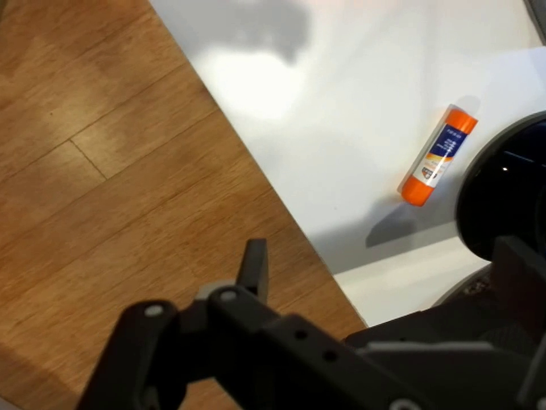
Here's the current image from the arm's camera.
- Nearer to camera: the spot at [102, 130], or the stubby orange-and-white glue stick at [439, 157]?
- It's the stubby orange-and-white glue stick at [439, 157].
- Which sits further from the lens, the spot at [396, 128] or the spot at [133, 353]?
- The spot at [396, 128].
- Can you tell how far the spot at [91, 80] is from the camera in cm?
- 106.3 cm, roughly.
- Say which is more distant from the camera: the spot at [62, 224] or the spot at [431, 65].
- The spot at [62, 224].
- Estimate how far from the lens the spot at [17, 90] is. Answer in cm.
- It's 105.1 cm away.
